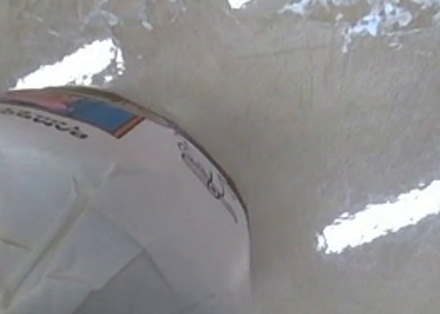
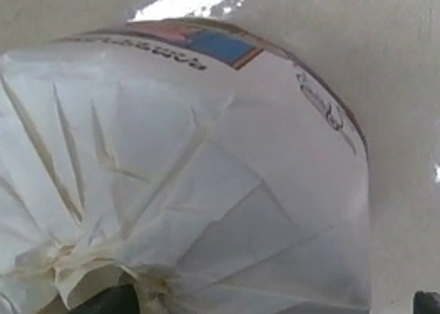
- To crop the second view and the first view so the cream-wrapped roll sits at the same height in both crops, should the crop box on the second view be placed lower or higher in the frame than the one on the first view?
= higher
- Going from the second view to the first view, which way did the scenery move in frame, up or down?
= down
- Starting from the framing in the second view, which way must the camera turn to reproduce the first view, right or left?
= right
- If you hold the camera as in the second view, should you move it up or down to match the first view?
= up
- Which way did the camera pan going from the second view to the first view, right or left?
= right
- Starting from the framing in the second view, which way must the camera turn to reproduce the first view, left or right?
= right
